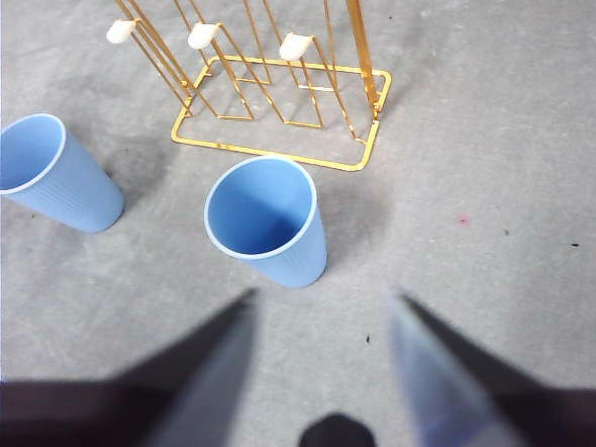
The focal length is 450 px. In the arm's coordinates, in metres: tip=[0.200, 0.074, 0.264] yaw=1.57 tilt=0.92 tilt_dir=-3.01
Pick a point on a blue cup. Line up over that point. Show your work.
Blue cup: at (261, 210)
Going straight down, the gripper lands at: (389, 425)
Gap right in the image ≈ -0.097 m
Gap up in the image ≈ 0.162 m
Image right, in the arm's axes = (cos(yaw), sin(yaw)) = (cos(1.57), sin(1.57)) = (0.001, 1.000)
Image up, in the arm's axes = (-sin(yaw), cos(yaw)) = (-1.000, 0.001)
Move = gap right * image right + gap up * image up = -0.097 * (0.001, 1.000) + 0.162 * (-1.000, 0.001) = (-0.162, -0.097) m
Goal = tip + move = (0.200, 0.074) + (-0.162, -0.097) = (0.038, -0.023) m
Distance to move = sqrt((-0.162)^2 + (-0.097)^2) = 0.189 m
Lined up already (within 0.02 m)? 0.189 >= 0.02, so no
